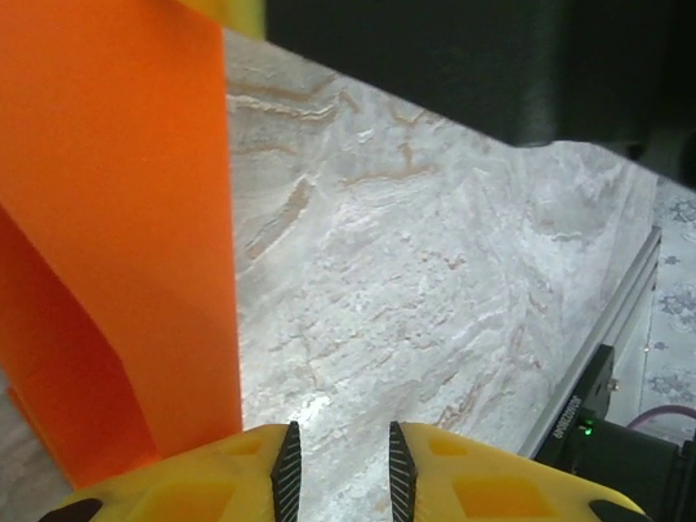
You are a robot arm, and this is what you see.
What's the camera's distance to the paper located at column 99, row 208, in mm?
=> Roughly 82 millimeters.
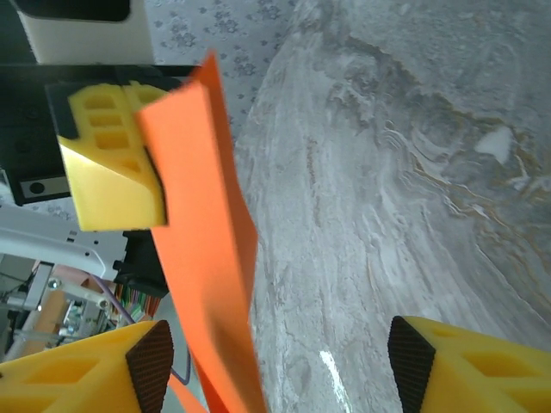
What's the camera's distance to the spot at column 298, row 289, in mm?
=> Roughly 316 millimeters.
